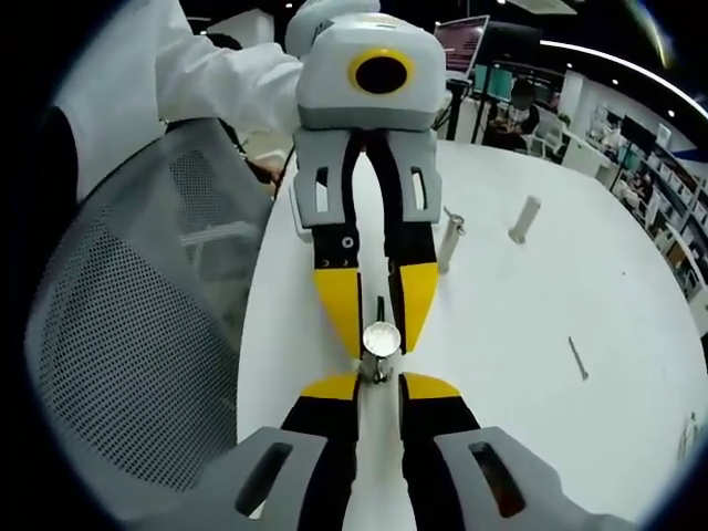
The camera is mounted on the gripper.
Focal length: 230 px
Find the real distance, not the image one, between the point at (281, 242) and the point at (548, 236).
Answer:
0.377m
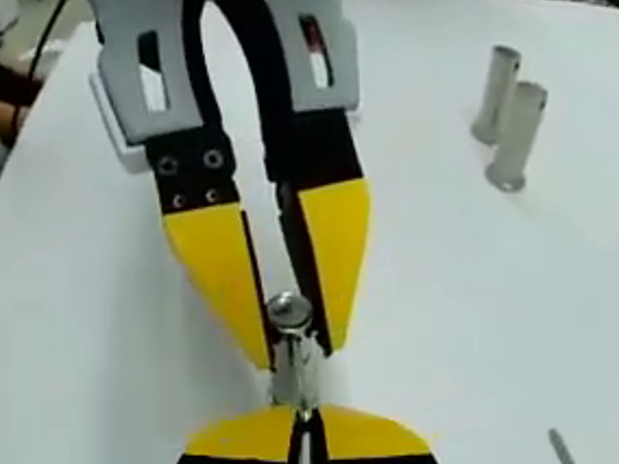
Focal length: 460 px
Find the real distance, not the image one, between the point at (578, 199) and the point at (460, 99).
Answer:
0.127m
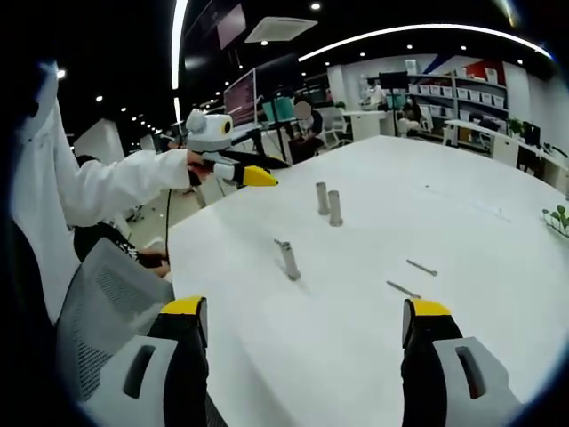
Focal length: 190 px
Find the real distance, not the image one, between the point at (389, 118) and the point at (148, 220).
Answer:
5.196m
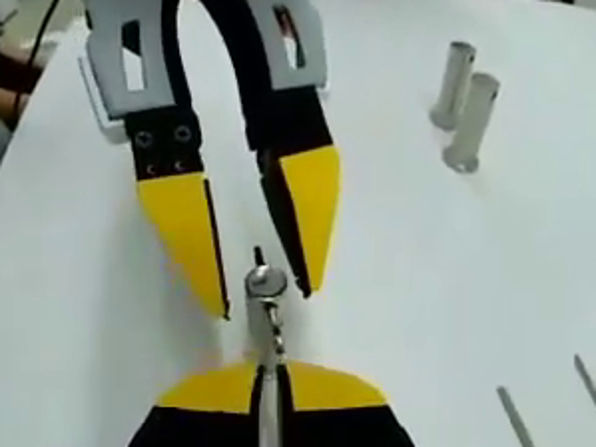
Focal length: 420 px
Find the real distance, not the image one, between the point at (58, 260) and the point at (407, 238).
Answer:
0.191m
